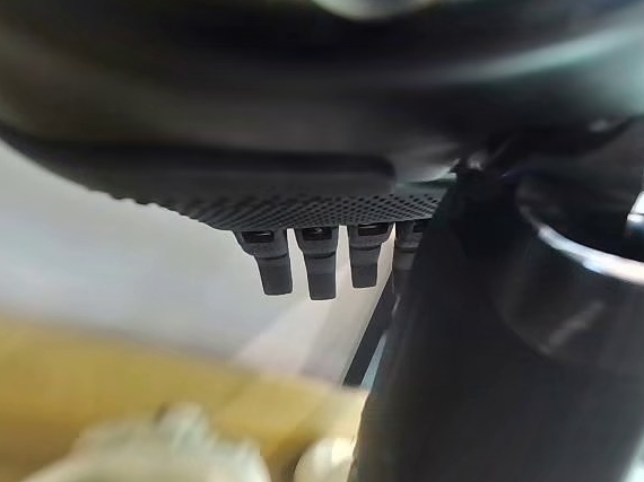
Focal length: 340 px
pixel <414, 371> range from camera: 6.8 cm
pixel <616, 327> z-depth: 4.9 cm
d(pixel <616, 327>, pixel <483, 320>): 1.9 cm
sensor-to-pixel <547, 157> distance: 5.2 cm
